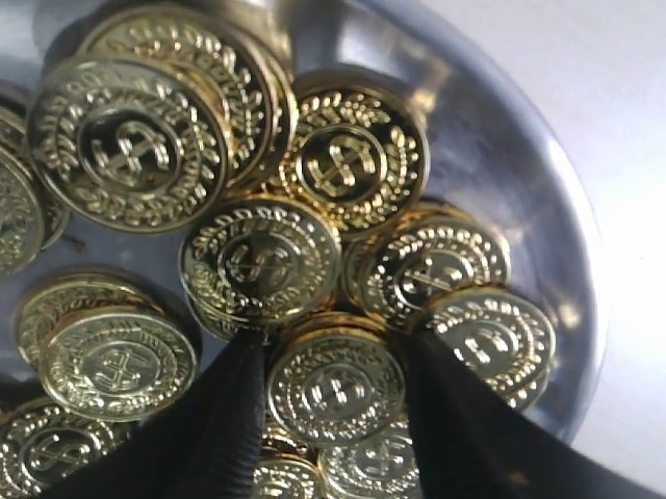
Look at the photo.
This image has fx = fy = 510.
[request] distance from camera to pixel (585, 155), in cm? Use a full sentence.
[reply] In camera coordinates, pixel (585, 155) has a depth of 12.1cm.
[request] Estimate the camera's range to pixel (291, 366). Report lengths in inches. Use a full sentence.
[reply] The depth of pixel (291, 366) is 4.7in.
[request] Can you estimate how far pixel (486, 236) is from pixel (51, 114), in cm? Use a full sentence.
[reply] The vector from pixel (51, 114) to pixel (486, 236) has a length of 9.0cm.
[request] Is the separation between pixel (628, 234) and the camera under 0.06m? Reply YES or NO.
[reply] NO
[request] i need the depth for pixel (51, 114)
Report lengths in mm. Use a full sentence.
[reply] The estimated depth of pixel (51, 114) from the camera is 91mm.
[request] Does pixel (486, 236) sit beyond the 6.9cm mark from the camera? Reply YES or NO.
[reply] YES
